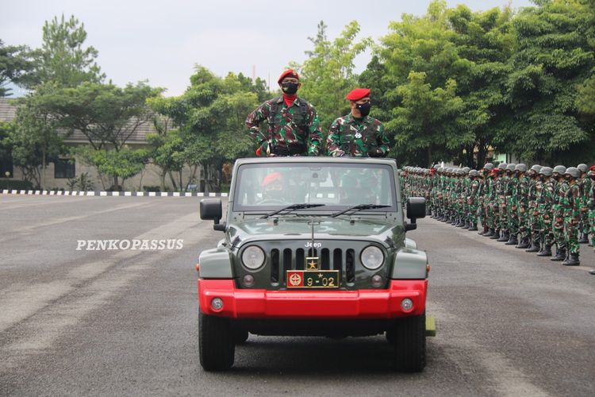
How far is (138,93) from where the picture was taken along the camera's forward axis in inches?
2144

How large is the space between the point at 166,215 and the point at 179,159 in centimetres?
2405

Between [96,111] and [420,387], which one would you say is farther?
[96,111]

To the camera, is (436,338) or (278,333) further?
(436,338)

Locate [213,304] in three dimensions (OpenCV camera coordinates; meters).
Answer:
(-0.60, 0.76, 6.46)

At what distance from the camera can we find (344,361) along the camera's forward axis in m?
7.30

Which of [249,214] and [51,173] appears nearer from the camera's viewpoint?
[249,214]

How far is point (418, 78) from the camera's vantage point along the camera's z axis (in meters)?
41.2

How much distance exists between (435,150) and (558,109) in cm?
689

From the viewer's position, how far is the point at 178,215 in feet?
92.6

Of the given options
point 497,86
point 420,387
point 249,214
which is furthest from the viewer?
point 497,86

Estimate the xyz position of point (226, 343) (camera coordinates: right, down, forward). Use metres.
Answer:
(-0.53, 1.09, 6.77)

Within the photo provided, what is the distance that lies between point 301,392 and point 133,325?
3.21 meters

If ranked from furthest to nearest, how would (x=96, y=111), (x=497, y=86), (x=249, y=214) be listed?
(x=96, y=111) → (x=497, y=86) → (x=249, y=214)

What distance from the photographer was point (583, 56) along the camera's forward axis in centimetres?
3806

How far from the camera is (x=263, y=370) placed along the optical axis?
273 inches

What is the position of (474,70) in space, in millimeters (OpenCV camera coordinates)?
(8377, -6053, 42438)

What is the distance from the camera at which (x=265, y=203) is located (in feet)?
25.8

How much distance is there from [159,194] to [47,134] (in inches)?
364

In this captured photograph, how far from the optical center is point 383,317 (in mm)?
6406

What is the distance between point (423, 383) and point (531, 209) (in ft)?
39.8

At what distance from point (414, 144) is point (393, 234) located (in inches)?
1407

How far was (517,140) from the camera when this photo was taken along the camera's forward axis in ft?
133
